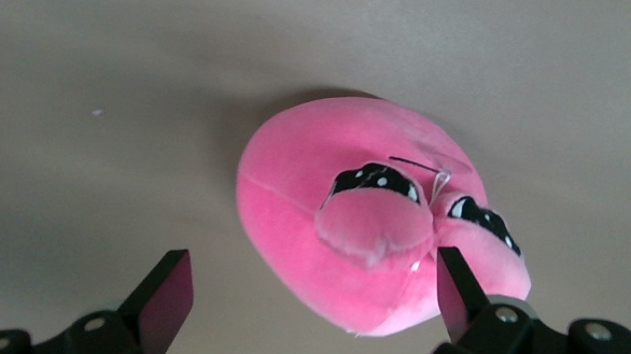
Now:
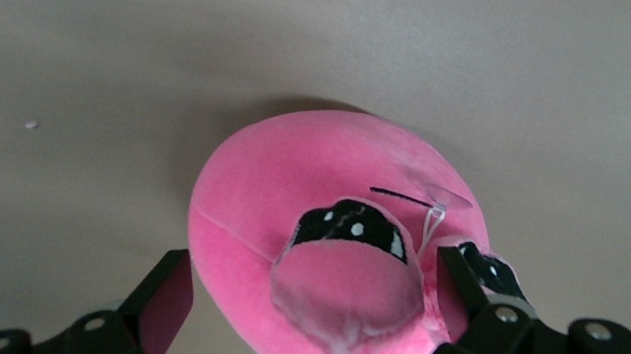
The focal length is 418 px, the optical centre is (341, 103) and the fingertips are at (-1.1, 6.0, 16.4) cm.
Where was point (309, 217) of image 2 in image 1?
[343, 176]
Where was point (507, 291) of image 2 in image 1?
[497, 232]
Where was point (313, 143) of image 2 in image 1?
[342, 122]
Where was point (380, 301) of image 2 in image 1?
[401, 228]
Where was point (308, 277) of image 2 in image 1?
[347, 213]
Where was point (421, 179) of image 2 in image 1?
[430, 150]
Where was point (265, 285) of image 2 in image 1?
[307, 232]
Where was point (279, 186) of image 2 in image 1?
[316, 156]
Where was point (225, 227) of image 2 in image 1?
[272, 189]
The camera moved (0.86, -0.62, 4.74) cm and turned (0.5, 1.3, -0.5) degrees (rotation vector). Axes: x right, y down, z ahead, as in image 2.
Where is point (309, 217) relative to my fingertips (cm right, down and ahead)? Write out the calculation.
Same point in image 1: (343, 176)
Lens distortion: small
Corrected for the turn = (343, 176) rotated by (-0.5, -1.3, 0.5) degrees = (333, 180)
Disparity in y = 180 - 217 = -37 px
Pixels from centre = 180 - 103 = 77 px
Depth = (focal length * move down - pixels from centre * move ahead) / disparity = (418 * (-0.62) - 77 * 4.74) / (-37) = (-259.16 - 364.98) / (-37) = -624.14 / (-37) = 16.9 cm
Right of the camera = (x - centre x) * depth / focal length = (309 - 341) * 16.9 / 418 = -1.3 cm
Down from the camera = (y - centre y) * depth / focal length = (217 - 103) * 16.9 / 418 = 4.6 cm
From the fingertips = (right, down, depth) - fingertips = (-1.3, 4.6, 16.9) - (-1.1, 6.0, 16.4) = (-0.2, -1.4, 0.5) cm
Would closing now pinch that exact spot? maybe
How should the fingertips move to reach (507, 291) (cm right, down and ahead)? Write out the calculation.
Same point in image 1: (497, 232)
Lens distortion: small
Corrected for the turn = (497, 232) rotated by (-0.5, -1.3, 0.5) degrees = (486, 236)
Disparity in y = 236 - 291 = -55 px
Pixels from centre = 236 - 103 = 133 px
Depth = (focal length * move down - pixels from centre * move ahead) / disparity = (418 * (-0.62) - 133 * 4.74) / (-55) = (-259.16 - 630.42) / (-55) = -889.58 / (-55) = 16.2 cm
Right of the camera = (x - centre x) * depth / focal length = (507 - 341) * 16.2 / 418 = 6.4 cm
Down from the camera = (y - centre y) * depth / focal length = (291 - 103) * 16.2 / 418 = 7.3 cm
From the fingertips = (right, down, depth) - fingertips = (6.4, 7.3, 16.2) - (-1.1, 6.0, 16.4) = (7.5, 1.3, -0.2) cm
Would closing now pinch that exact spot? no
